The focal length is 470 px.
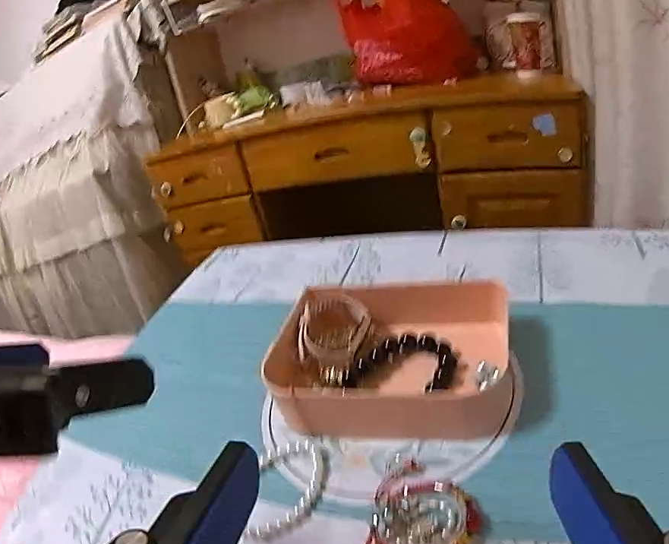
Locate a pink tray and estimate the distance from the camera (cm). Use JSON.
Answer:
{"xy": [396, 408], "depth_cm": 28.5}

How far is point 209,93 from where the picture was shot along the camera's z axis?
1509 mm

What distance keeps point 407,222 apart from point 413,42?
656 millimetres

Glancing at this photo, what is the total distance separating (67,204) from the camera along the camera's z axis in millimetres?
1364

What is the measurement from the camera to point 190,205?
1.335 meters

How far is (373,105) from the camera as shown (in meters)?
1.030

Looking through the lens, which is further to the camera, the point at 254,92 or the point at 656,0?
the point at 254,92

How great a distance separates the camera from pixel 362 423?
302 mm

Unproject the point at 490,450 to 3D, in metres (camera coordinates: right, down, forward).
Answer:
(0.100, 0.116, 0.275)

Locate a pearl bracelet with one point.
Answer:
(293, 503)

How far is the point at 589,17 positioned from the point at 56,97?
165.5 cm

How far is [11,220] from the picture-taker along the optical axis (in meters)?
1.513

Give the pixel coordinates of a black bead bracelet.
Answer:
(411, 358)

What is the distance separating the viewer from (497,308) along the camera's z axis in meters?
0.364

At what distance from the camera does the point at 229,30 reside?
61.02 inches

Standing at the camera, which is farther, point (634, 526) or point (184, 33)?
point (184, 33)

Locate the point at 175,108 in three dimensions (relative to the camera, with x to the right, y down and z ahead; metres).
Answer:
(-0.562, -0.571, 1.486)

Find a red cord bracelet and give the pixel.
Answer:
(426, 514)

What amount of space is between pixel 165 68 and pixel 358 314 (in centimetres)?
139.3

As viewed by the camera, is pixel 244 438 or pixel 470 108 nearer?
pixel 244 438

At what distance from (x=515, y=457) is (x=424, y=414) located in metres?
0.066
